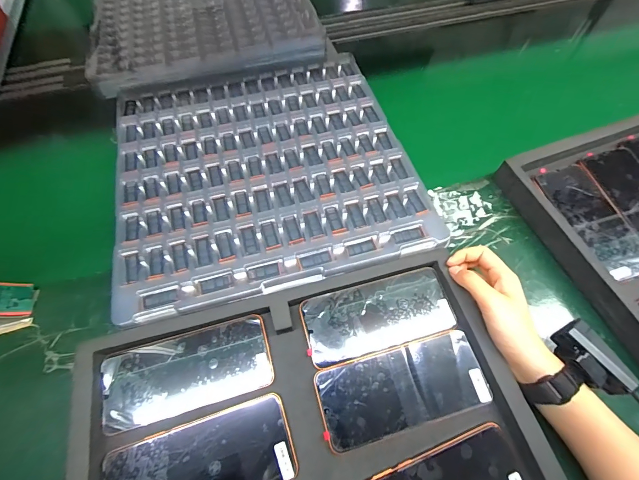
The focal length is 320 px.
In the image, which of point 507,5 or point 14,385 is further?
point 507,5

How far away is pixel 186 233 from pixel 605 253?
1.716 feet

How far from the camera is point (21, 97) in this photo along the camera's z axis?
61.6 cm

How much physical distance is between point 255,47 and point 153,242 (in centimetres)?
35.8

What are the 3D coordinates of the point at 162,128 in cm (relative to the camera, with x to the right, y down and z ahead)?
(-23.5, -16.7, 48.5)

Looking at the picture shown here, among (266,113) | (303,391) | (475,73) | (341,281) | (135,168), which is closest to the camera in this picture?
(303,391)

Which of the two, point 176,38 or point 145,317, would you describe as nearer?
point 145,317

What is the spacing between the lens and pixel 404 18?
2.339 feet

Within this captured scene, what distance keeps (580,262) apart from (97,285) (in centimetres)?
60.9

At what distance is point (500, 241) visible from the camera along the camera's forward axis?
17.52 inches

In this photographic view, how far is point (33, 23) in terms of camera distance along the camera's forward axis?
77.0 cm

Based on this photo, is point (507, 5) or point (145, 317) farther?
point (507, 5)

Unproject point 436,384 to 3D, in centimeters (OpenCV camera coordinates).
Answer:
(12.0, 14.8, 33.2)

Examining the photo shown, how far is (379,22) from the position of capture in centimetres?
69.8

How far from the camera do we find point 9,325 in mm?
392

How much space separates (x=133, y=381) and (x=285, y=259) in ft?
0.659

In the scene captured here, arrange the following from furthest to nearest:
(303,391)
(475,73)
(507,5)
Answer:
(475,73) → (507,5) → (303,391)

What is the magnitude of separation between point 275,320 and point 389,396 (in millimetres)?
142

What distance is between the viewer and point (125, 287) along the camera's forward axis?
13.97 inches

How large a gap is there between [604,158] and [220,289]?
1.876 feet

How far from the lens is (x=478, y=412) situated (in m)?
0.330

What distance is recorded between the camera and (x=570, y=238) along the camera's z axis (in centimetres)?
40.9

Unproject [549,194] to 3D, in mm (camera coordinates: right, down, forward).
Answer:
(317, -63, 446)
